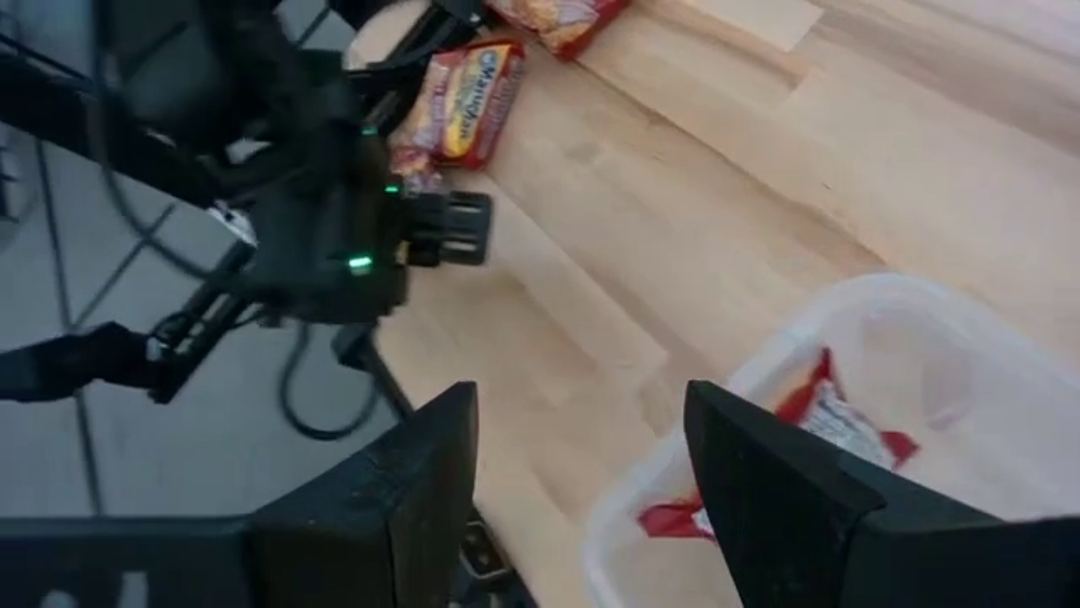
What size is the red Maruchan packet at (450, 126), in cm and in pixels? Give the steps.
Physical size ≈ 15.3 cm
Edges: (422, 181), (496, 40)
Apparent size = √((496 - 422)² + (181 - 40)²) = 159 px
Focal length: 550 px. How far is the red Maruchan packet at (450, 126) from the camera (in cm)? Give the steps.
Distance from the camera = focal length × physical size / apparent size = 550 × 15.3 / 159 = 52.9 cm
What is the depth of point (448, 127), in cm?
53.4
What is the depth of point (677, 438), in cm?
24.1
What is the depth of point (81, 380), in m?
0.572
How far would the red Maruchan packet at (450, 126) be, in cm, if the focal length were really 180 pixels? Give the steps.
Distance from the camera = focal length × physical size / apparent size = 180 × 15.3 / 159 = 17.3 cm
